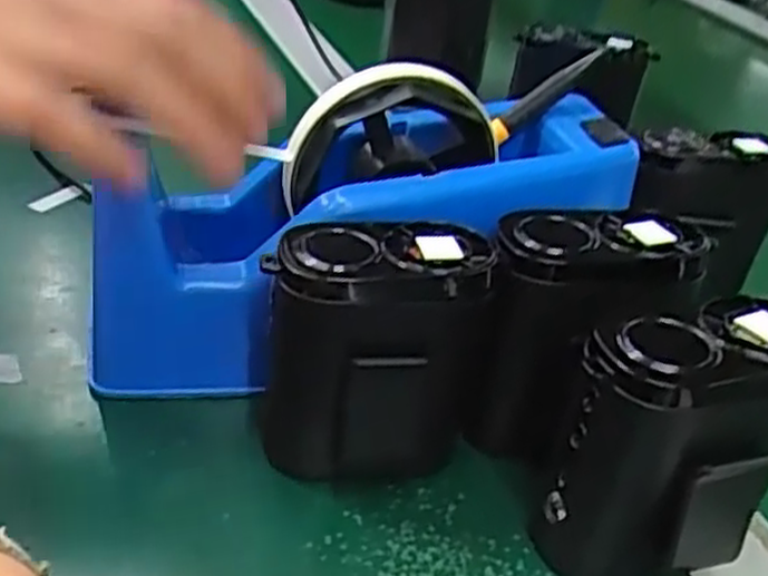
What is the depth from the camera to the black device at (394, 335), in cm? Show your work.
Edges: (379, 224), (379, 479)
Physical size parallel to the image plane ≈ 8.3 cm
Size in pixels = 479 - 224 = 255 px
Focal length ≈ 880 px
Depth = focal length * physical size / size in pixels = 880 * 8.3 / 255 = 28.6 cm
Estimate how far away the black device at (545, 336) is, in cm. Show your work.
Edges: (529, 212), (529, 459)
Physical size parallel to the image plane ≈ 8.5 cm
Size in pixels = 459 - 212 = 247 px
Depth = focal length * physical size / size in pixels = 880 * 8.5 / 247 = 30.3 cm
